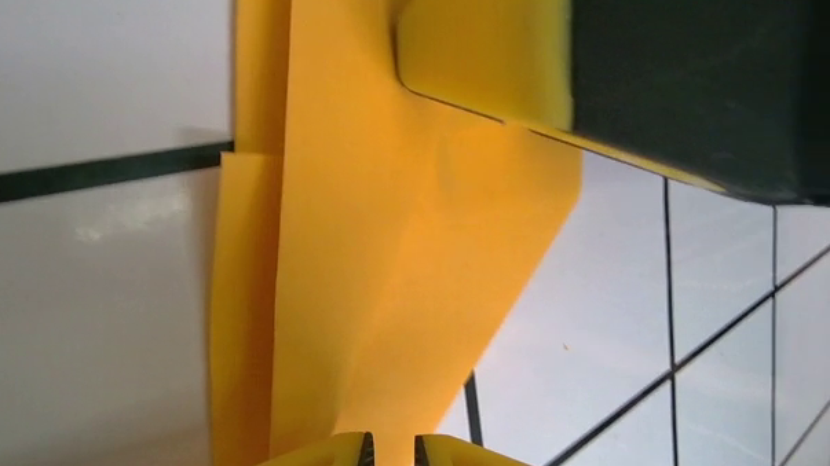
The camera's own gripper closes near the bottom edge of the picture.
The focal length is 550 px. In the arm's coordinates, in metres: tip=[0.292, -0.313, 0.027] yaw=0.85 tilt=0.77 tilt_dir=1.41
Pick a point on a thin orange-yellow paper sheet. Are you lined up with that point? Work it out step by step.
Thin orange-yellow paper sheet: at (424, 208)
Where the gripper would land if it went straight down: (338, 427)
Error right in the image ≈ 0.022 m
Error up in the image ≈ 0.043 m
Image right, in the arm's axes = (cos(yaw), sin(yaw)) = (cos(0.85), sin(0.85)) = (0.660, 0.751)
Image up, in the arm's axes = (-sin(yaw), cos(yaw)) = (-0.751, 0.660)
Move = error right × image right + error up × image up = 0.022 × (0.660, 0.751) + 0.043 × (-0.751, 0.660) = (-0.018, 0.045) m
New position = tip + move = (0.292, -0.313) + (-0.018, 0.045) = (0.274, -0.268) m
Length of the move = √((-0.018)² + 0.045²) = 0.048 m
Lined up (within 0.02 m)? 0.048 ≥ 0.02, so no
